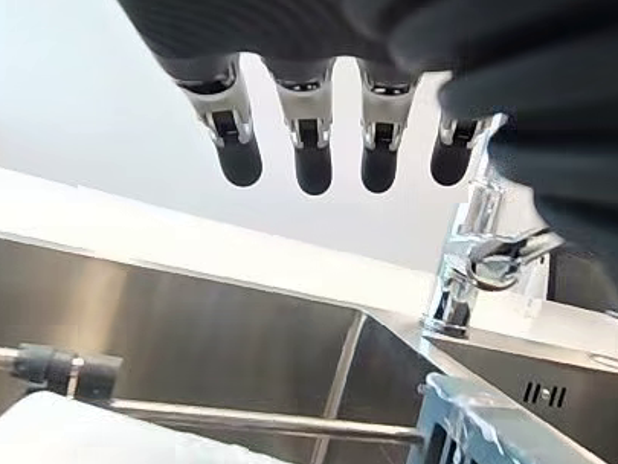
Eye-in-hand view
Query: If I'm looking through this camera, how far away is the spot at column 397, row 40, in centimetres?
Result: 6.6 cm
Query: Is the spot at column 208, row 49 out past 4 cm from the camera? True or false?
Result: true
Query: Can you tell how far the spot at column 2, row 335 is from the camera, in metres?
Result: 0.360 m
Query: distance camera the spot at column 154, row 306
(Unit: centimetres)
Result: 39.4 cm
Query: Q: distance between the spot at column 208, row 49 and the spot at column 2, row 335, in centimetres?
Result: 34.5 cm
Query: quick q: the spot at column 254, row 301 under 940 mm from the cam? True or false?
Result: true
